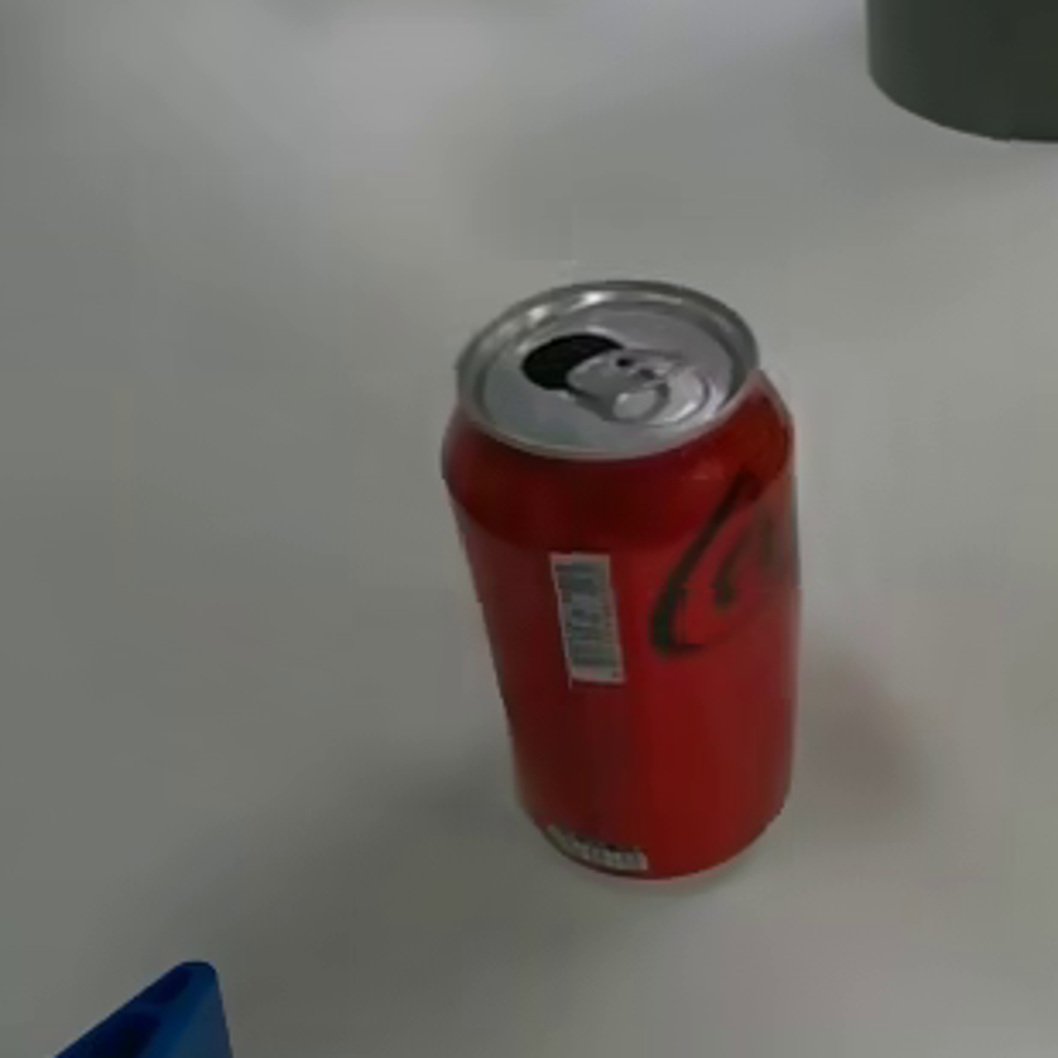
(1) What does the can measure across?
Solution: Approximately 62 mm
